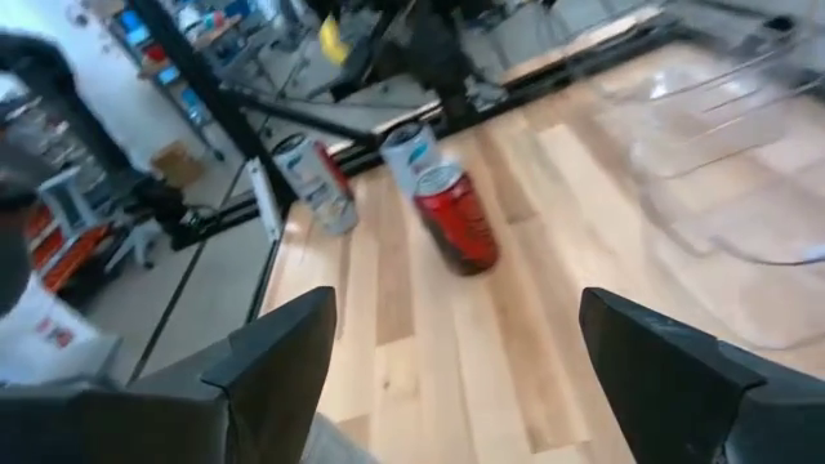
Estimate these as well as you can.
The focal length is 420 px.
1. I want to know the distance between the gripper fingertips and the red can at x=447, y=201. [centimetres]
About 30.1 centimetres.
